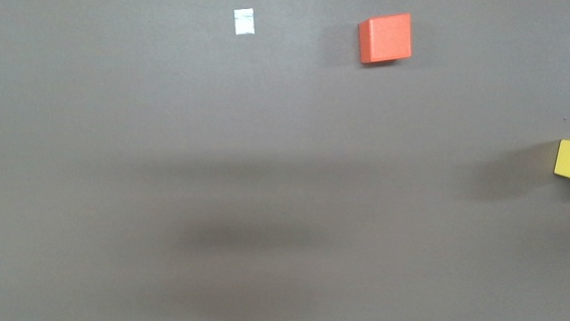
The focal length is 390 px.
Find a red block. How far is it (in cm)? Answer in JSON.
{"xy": [385, 35], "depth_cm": 46.0}
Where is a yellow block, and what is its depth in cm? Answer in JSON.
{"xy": [565, 170], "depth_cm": 54.6}
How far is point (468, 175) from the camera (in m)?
0.563
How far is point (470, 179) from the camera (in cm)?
56.5
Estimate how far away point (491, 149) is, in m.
0.553
